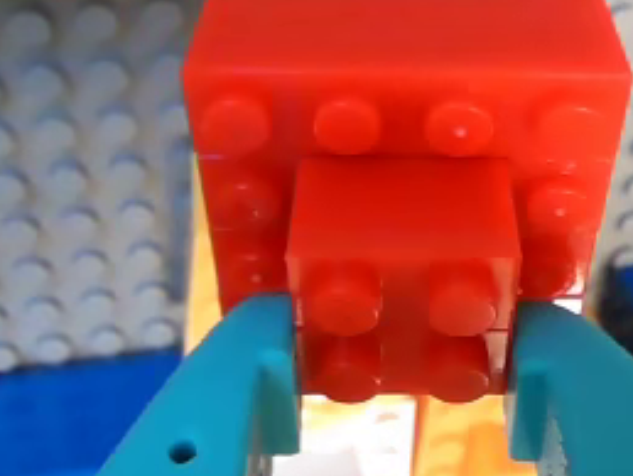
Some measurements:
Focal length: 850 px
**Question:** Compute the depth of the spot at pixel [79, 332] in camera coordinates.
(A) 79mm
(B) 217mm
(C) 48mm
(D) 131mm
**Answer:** D

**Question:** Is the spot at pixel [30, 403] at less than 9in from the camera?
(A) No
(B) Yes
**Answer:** B

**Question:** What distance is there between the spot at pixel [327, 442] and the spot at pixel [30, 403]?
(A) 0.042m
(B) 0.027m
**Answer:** A

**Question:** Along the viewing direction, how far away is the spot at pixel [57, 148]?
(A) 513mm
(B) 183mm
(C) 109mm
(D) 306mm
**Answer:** C

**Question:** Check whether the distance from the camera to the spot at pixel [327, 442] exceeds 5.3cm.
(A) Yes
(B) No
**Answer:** A

